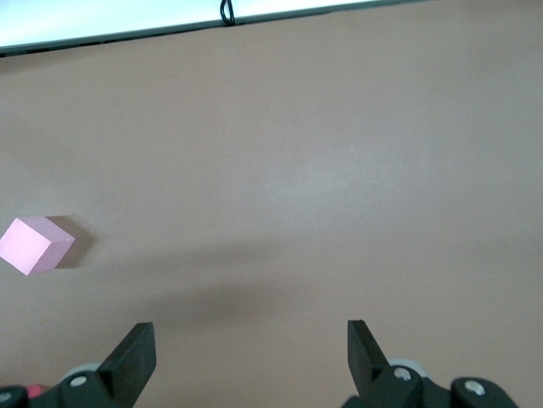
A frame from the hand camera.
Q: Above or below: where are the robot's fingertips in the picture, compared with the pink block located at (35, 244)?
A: below
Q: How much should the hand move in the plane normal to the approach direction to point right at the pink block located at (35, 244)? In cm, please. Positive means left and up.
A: (+32.6, -3.1)
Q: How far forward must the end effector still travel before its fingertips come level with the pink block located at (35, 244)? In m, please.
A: 0.302
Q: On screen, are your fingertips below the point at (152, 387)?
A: no
